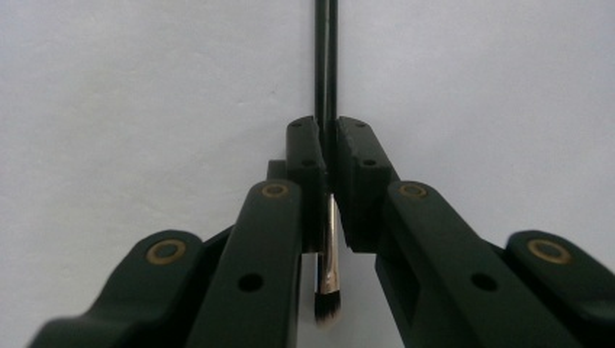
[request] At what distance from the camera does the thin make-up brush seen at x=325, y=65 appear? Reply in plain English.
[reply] It's 0.105 m away.
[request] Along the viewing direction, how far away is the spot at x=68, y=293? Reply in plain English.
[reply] The depth is 0.105 m.
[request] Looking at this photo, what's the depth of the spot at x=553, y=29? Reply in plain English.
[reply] Looks like 0.114 m.
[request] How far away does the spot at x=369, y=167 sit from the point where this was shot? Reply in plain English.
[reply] 0.080 m from the camera.
